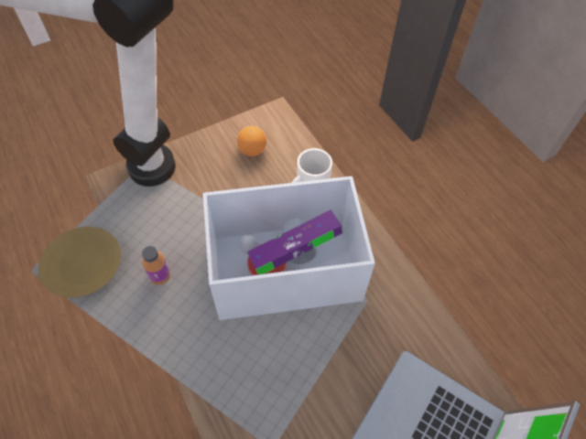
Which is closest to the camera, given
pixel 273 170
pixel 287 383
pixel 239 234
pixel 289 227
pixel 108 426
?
pixel 287 383

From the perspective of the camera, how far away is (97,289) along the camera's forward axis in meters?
1.074

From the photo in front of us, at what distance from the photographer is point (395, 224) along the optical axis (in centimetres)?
226.4

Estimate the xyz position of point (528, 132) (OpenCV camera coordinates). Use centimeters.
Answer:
(111.2, -41.3, 245.5)

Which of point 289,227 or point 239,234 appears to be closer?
point 289,227

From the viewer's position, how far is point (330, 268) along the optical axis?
0.939 meters

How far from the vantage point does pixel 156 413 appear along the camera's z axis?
6.005 ft

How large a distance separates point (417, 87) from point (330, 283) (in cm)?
155.2

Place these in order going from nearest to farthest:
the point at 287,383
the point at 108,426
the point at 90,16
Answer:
the point at 90,16 < the point at 287,383 < the point at 108,426

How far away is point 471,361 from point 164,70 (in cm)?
228.6

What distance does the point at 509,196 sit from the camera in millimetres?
2353

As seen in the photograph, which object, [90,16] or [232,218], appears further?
[232,218]

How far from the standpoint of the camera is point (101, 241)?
1146 mm

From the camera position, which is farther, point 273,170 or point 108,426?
point 108,426

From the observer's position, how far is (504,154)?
8.151 feet

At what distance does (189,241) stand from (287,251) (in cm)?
27.3

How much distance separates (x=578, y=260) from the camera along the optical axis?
2.181 metres

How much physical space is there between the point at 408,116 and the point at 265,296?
5.541 ft

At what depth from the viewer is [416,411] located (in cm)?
96.1

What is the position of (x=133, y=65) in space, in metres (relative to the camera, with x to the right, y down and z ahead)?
(-0.280, -0.270, 0.911)

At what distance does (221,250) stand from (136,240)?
192 millimetres

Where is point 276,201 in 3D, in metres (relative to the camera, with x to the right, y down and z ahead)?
(-0.035, -0.037, 1.077)

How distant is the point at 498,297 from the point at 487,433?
1.239 m
